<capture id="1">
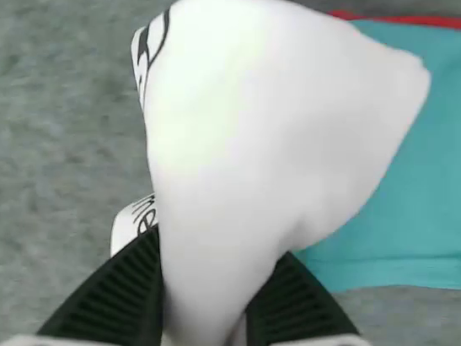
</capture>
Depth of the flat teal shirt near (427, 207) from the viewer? 25.6 cm.
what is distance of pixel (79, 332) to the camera 8.0 cm.
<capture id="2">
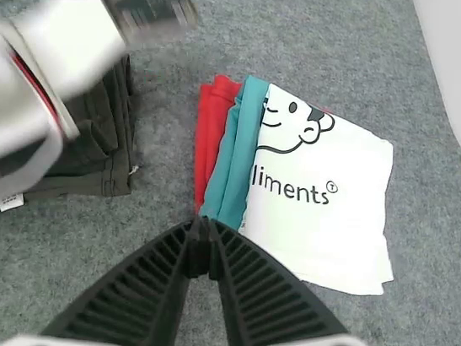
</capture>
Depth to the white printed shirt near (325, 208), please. 34.5 cm.
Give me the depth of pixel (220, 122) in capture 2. 35.1 cm.
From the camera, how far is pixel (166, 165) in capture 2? 34.2 cm.
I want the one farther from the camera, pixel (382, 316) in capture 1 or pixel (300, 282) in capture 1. Pixel (382, 316) in capture 1.
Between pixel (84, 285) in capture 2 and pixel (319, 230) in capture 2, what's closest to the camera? Pixel (84, 285) in capture 2.
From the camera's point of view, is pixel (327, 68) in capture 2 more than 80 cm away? Nope.
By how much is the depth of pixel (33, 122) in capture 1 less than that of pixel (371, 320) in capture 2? 10.6 cm.
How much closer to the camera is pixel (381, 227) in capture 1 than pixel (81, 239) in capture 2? 4.1 cm.
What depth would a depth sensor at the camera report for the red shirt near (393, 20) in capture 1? 26.4 cm.
